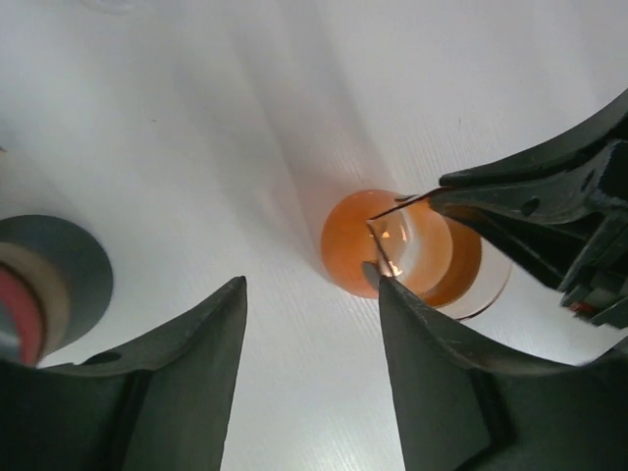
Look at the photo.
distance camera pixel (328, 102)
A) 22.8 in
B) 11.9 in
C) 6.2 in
B) 11.9 in
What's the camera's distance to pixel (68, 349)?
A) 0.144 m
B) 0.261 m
B) 0.261 m
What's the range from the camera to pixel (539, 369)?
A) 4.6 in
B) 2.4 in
B) 2.4 in
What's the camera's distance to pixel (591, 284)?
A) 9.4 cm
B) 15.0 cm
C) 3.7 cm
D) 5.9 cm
B) 15.0 cm
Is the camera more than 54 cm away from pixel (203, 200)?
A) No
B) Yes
A) No
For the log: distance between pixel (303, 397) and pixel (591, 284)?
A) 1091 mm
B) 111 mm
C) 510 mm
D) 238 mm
D) 238 mm
